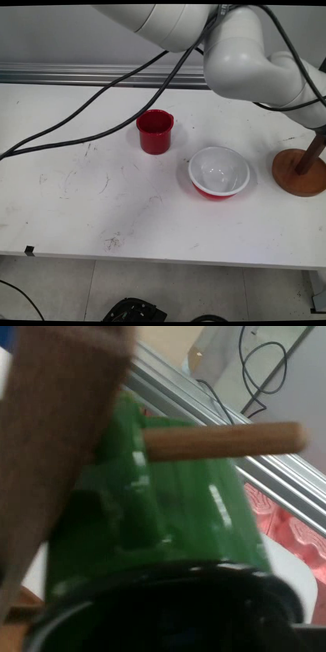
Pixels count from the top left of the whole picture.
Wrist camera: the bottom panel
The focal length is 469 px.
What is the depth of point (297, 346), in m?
0.806
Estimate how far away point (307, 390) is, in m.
0.822
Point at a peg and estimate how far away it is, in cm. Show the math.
Pixel: (222, 441)
Opposite edges: (145, 445), (307, 436)
Apparent size = √((307 − 145)² + (445 − 436)²) = 162 px
Physical size ≈ 4.4 cm
Distance = focal length × physical size / apparent size = 469 × 4.4 / 162 = 12.7 cm
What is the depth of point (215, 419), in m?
0.685
